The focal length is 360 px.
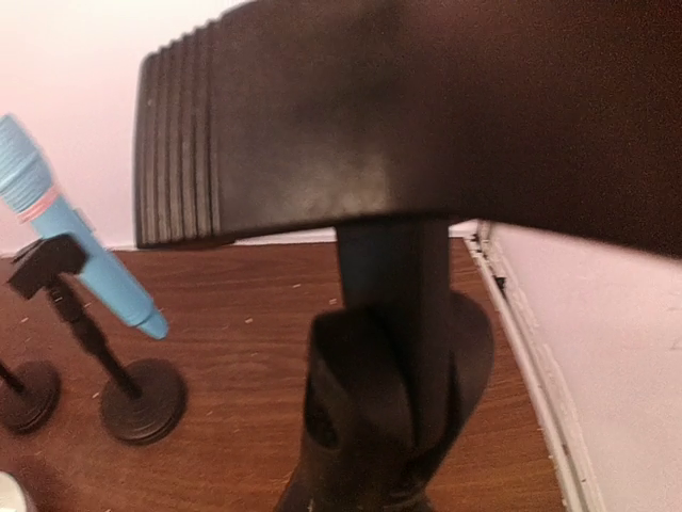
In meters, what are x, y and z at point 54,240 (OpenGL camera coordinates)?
(-0.202, 0.009, -0.194)

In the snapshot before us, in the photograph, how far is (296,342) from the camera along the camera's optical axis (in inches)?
16.64

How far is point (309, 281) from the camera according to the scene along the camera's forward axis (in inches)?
19.99

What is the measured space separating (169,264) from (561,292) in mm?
572

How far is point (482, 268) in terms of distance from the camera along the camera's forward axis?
1.726ft

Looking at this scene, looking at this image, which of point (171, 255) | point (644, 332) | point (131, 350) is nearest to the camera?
point (644, 332)

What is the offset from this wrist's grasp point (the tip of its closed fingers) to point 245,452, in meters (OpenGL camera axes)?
(-0.102, -0.143, -0.220)

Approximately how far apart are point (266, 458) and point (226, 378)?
110 mm

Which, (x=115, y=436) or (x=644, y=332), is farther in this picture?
(x=115, y=436)

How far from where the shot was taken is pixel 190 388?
14.47 inches

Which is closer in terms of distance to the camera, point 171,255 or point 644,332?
point 644,332

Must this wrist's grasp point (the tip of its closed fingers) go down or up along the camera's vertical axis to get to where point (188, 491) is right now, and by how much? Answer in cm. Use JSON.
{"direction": "down", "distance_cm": 17.5}

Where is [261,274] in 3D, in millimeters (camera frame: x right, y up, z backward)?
(-124, -31, -519)

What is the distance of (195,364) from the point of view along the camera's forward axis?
1.295ft

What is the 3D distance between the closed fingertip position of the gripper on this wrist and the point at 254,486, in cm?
26.9

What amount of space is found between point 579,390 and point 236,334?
423 mm

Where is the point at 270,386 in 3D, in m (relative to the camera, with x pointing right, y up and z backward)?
(-0.084, -0.146, -0.375)

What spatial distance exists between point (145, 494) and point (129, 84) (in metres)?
0.53

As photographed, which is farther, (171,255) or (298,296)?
(171,255)

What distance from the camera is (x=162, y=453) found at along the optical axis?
0.991 ft

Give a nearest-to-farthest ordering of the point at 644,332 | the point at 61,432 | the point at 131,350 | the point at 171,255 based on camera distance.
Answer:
the point at 644,332, the point at 61,432, the point at 131,350, the point at 171,255

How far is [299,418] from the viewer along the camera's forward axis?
0.35 meters

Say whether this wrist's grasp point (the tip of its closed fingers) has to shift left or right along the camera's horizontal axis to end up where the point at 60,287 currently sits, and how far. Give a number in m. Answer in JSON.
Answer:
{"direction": "left", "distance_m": 0.231}

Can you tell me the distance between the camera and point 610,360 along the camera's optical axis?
295 mm

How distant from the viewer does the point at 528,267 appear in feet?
1.57

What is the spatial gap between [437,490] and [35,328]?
1.986 feet

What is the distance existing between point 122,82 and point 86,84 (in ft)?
0.22
